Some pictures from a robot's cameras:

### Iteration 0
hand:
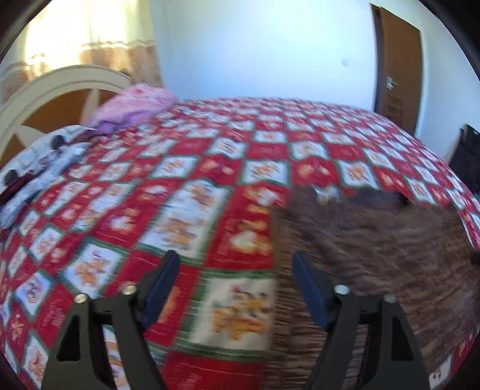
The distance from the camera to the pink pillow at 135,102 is 82.6 cm.
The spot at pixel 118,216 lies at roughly 25.1 cm from the camera.

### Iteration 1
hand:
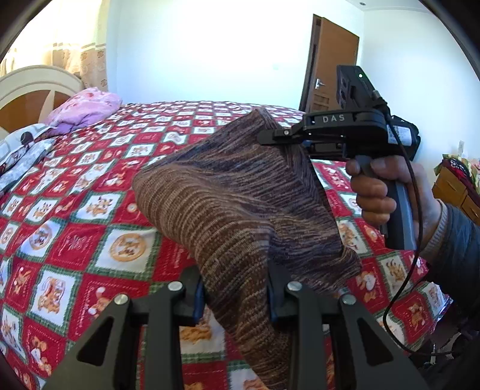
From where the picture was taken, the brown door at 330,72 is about 178.8 cm away.
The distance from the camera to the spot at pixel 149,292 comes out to 17.4 cm.
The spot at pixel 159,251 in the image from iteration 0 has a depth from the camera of 20.2 cm.
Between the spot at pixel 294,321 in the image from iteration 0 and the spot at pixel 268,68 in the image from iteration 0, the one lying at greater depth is the spot at pixel 268,68 in the image from iteration 0.
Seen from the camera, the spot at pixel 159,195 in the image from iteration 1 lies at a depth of 13.2 cm.
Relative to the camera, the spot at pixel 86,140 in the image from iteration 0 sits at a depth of 62.4 cm.
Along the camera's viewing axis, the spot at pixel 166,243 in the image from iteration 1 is 23.6 cm out.
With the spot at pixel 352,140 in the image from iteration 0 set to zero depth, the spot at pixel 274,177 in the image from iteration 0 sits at -9.7 cm.
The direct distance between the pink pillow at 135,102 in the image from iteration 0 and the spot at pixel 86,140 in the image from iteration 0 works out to 37.4 cm.
